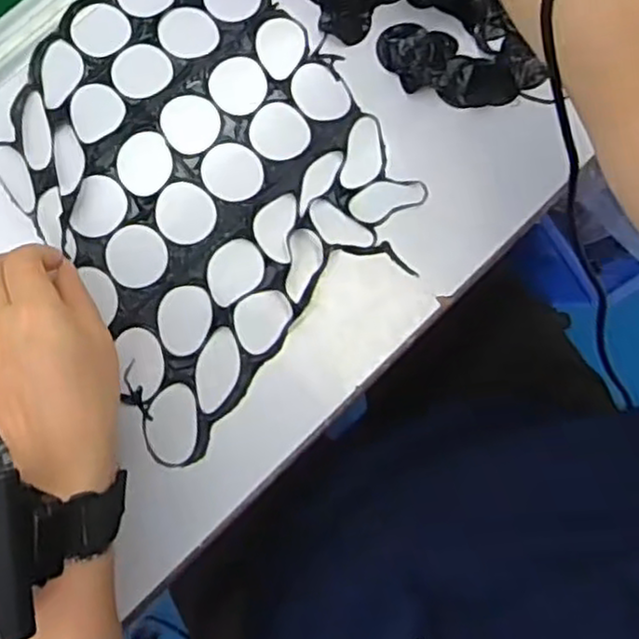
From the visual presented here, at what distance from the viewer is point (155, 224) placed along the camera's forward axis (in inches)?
17.45

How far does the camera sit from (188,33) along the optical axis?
1.468 ft

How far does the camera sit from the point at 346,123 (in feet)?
1.52

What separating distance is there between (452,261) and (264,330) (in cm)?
12.6

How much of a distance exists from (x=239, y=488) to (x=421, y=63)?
11.52 inches

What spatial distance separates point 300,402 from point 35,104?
25.4 cm

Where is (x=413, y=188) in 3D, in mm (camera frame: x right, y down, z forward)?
(58, -86, 467)

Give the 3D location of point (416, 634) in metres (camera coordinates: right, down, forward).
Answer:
(0.032, 0.111, 0.299)

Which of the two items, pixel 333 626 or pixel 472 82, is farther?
pixel 472 82

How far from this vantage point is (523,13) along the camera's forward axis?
1.166ft

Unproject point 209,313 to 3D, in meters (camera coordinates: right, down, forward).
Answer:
(-0.070, -0.005, 0.445)

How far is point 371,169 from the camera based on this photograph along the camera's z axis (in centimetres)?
46.4

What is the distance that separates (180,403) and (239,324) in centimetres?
6.0

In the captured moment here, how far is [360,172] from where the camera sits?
0.46 meters

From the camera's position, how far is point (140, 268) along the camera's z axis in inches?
17.38

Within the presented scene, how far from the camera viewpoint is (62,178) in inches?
16.81

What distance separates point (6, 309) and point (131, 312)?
94 millimetres

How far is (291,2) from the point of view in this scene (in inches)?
18.02

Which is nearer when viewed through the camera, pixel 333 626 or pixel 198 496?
pixel 333 626

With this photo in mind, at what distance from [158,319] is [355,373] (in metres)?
0.12
